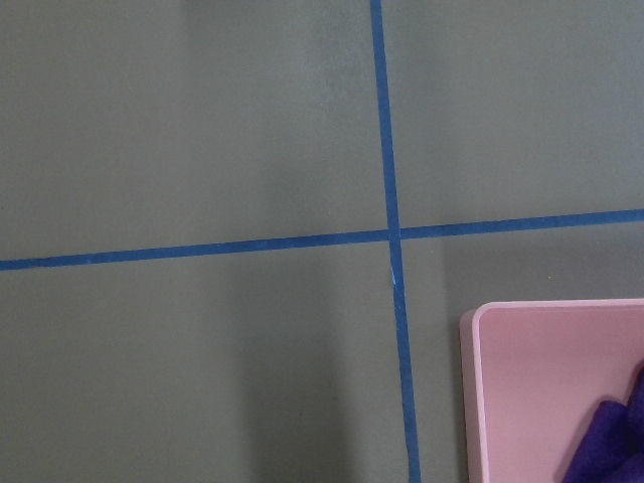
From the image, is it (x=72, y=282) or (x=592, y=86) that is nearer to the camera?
(x=592, y=86)

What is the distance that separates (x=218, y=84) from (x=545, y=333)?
1.223ft

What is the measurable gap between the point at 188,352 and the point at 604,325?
360 millimetres

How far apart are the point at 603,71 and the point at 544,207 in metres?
0.133

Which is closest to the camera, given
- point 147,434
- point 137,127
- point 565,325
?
point 565,325

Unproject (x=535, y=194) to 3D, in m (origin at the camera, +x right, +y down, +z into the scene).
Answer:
(0.186, -0.040, 0.406)

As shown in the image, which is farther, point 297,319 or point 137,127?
point 137,127

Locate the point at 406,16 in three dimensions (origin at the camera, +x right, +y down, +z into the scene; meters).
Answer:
(0.078, -0.210, 0.437)

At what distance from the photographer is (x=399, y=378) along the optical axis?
402mm

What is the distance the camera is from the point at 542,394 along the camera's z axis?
38.5 centimetres

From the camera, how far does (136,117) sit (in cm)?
45.6

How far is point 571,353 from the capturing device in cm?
38.5

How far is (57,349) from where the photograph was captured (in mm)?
440

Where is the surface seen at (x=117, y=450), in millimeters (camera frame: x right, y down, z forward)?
(-188, 192, 424)

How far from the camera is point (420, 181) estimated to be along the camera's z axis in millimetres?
419

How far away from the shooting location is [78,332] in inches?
17.31

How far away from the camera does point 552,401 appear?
0.383 meters

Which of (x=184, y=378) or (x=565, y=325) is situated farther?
(x=184, y=378)

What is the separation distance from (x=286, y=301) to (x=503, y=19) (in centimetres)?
32.6

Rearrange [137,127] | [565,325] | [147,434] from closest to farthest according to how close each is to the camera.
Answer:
[565,325] → [147,434] → [137,127]

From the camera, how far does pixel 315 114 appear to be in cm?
43.7

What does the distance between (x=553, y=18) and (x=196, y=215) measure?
374 mm

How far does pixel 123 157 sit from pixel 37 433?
0.893 feet
